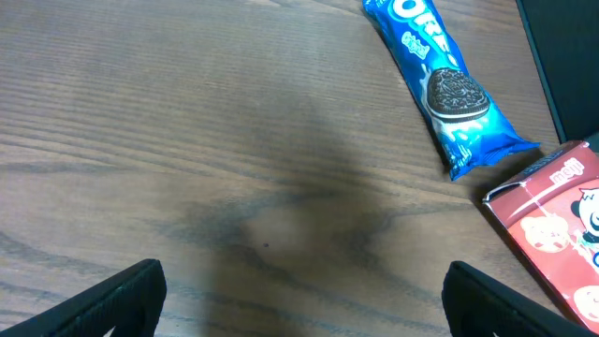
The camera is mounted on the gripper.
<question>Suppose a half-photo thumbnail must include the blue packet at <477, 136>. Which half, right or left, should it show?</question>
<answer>right</answer>
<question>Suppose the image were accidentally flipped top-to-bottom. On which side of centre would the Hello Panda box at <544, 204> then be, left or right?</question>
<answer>right</answer>
